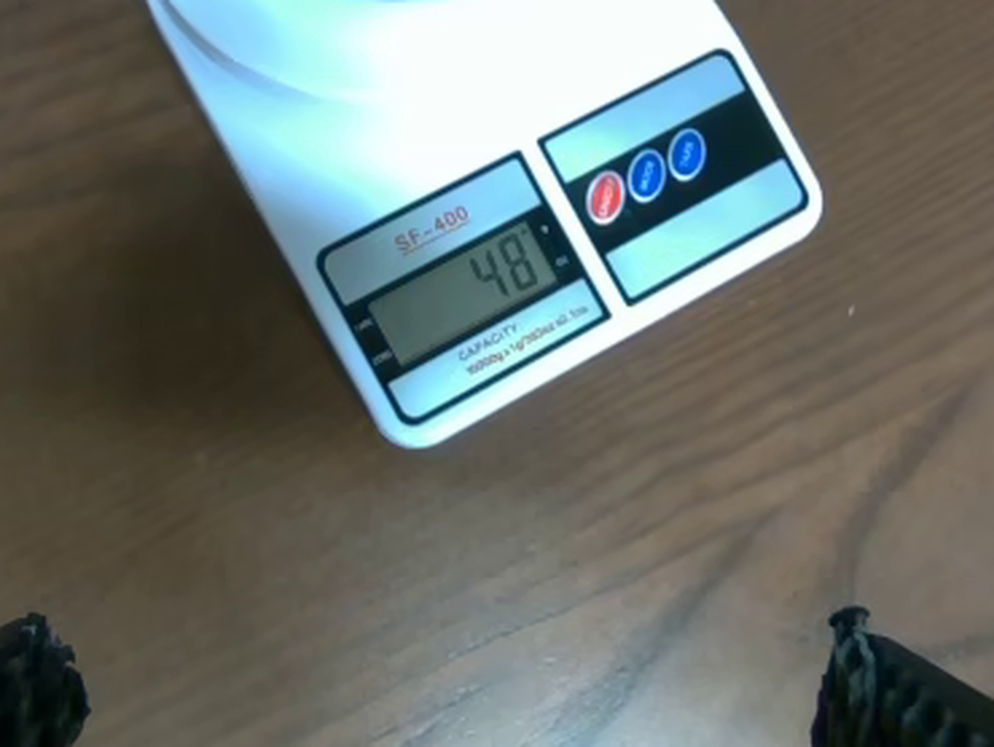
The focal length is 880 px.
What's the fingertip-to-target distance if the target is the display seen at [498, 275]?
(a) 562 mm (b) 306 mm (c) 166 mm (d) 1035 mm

(c)

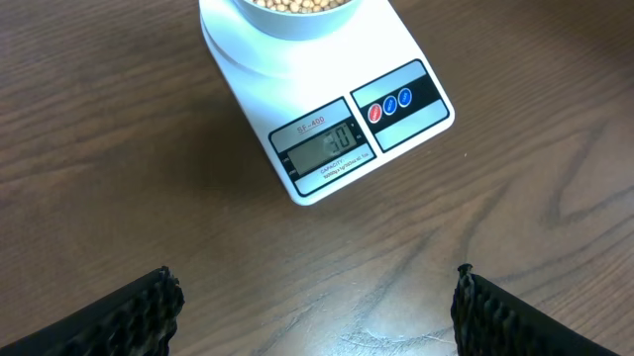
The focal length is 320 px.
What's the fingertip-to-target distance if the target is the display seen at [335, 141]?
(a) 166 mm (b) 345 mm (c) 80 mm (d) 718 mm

(a)

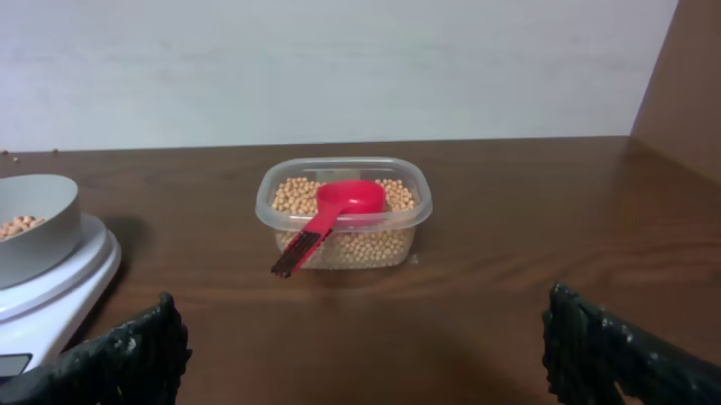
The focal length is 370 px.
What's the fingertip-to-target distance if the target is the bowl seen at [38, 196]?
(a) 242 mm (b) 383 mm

(b)

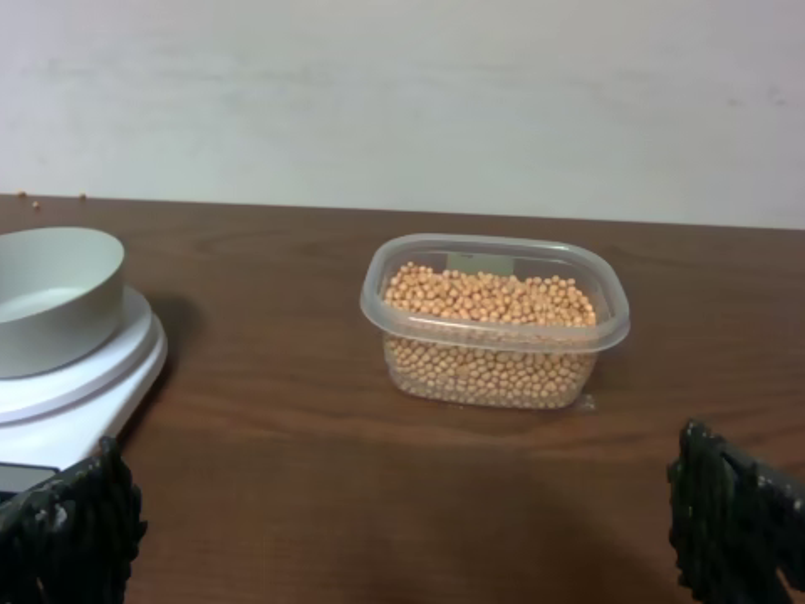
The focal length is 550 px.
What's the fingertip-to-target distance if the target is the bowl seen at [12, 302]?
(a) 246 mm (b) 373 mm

(b)

